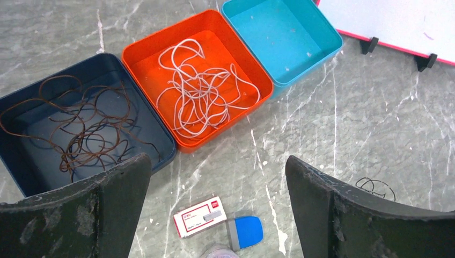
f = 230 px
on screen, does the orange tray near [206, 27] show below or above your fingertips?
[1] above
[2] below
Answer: 1
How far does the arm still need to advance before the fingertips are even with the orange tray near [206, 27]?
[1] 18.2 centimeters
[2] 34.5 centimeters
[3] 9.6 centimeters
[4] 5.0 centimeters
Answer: 2
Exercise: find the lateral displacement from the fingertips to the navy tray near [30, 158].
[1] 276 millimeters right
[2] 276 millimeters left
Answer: 2
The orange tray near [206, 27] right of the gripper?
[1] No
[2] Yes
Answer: 1
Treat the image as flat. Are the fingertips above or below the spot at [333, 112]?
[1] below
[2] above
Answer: 1
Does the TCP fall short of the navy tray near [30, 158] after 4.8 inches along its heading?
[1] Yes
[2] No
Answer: 2
